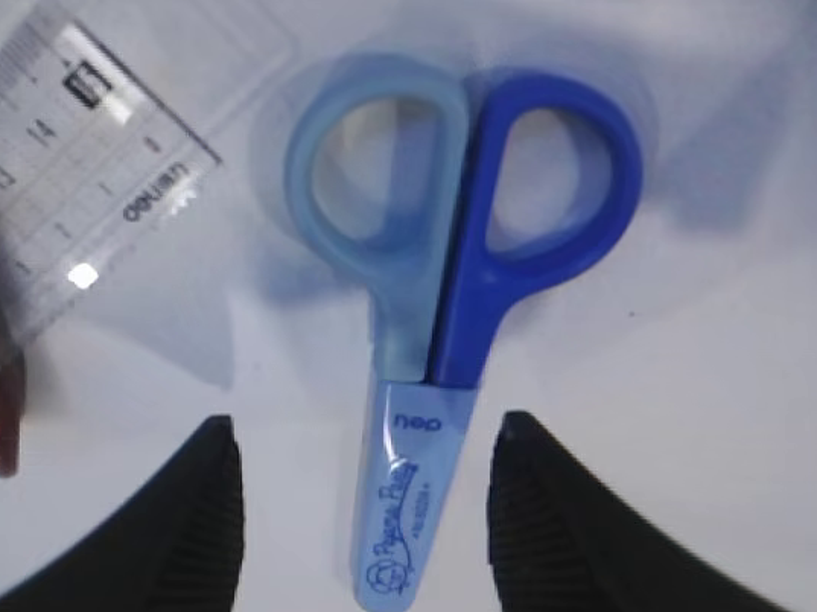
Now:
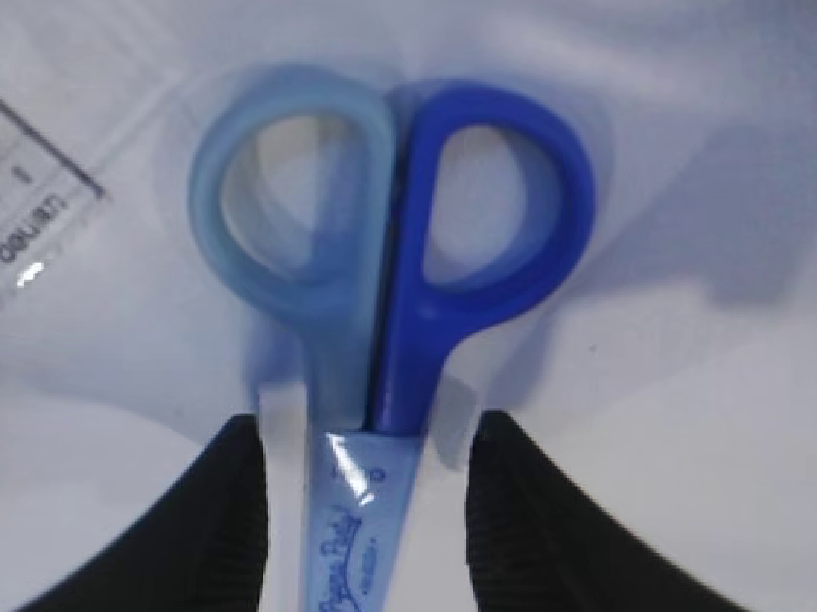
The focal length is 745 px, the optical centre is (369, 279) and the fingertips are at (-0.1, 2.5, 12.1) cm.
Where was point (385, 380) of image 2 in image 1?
[445, 338]
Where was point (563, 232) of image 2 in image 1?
[611, 205]
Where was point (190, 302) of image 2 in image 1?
[275, 266]
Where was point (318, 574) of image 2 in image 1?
[375, 517]
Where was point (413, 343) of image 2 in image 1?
[472, 305]
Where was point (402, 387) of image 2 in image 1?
[460, 344]
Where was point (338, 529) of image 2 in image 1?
[395, 474]
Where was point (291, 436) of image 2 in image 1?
[354, 391]
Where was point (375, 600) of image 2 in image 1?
[424, 543]
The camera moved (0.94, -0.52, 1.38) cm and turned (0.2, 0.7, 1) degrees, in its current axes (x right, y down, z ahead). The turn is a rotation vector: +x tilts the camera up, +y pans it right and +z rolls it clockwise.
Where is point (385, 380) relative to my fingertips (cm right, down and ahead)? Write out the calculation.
Same point in image 1: (445, 338)
Lens distortion: small
Without the rotation = (445, 338) rotated by (-0.2, -0.7, -1) degrees = (437, 339)
Disparity in x = 437 - 385 = 52 px
Pixels from centre = 437 - 369 = 68 px
Depth = (focal length × move right - pixels from centre × move ahead) / disparity = (745 × 0.94 - 68 × 1.38) / 52 = (700.3 - 93.84) / 52 = 606.46 / 52 = 11.7 cm
Right of the camera = (x - centre x) × depth / focal length = (385 - 369) × 11.7 / 745 = 0.3 cm
Down from the camera = (y - centre y) × depth / focal length = (380 - 279) × 11.7 / 745 = 1.6 cm
From the fingertips = (right, down, depth) - fingertips = (0.3, 1.6, 11.7) - (-0.1, 2.5, 12.1) = (0.4, -0.9, -0.4) cm
Would the fingertips close on that exact spot? maybe
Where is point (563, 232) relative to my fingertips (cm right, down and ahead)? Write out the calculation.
Same point in image 1: (611, 205)
Lens distortion: small
Without the rotation = (611, 205) rotated by (-0.2, -0.7, -1) degrees = (600, 204)
Disparity in x = 600 - 563 = 37 px
Pixels from centre = 600 - 369 = 231 px
Depth = (focal length × move right - pixels from centre × move ahead) / disparity = (745 × 0.94 - 231 × 1.38) / 37 = (700.3 - 318.78) / 37 = 381.52 / 37 = 10.3 cm
Right of the camera = (x - centre x) × depth / focal length = (563 - 369) × 10.3 / 745 = 2.7 cm
Down from the camera = (y - centre y) × depth / focal length = (232 - 279) × 10.3 / 745 = -0.6 cm
From the fingertips = (right, down, depth) - fingertips = (2.7, -0.6, 10.3) - (-0.1, 2.5, 12.1) = (2.8, -3.1, -1.8) cm
Would the fingertips close on that exact spot? no
